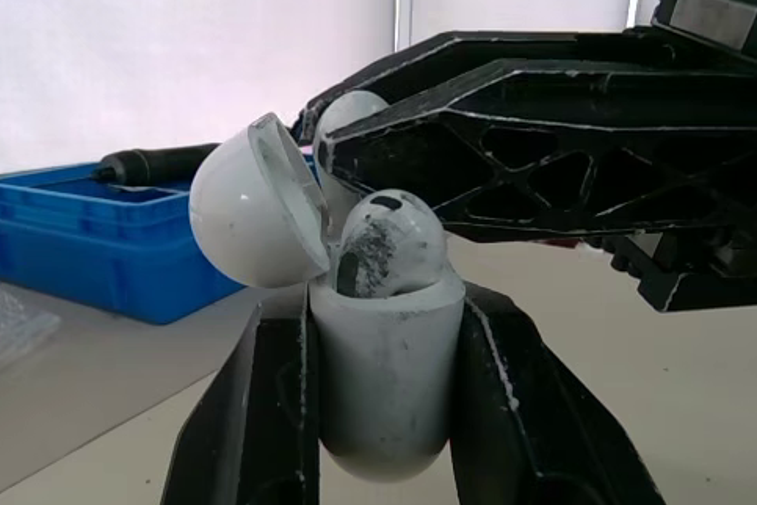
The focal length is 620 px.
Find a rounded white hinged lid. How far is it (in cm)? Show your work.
Pixel: (251, 209)
Opposite edges: (223, 145), (292, 284)
Apparent size = √((292 - 223)² + (284 - 145)²) = 155 px
Real size ≈ 1.9 cm
Depth = focal length · real size / apparent size = 620 · 1.9 / 155 = 7.6 cm
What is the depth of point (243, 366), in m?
0.073
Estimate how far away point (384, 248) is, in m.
0.076
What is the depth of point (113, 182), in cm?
54.9
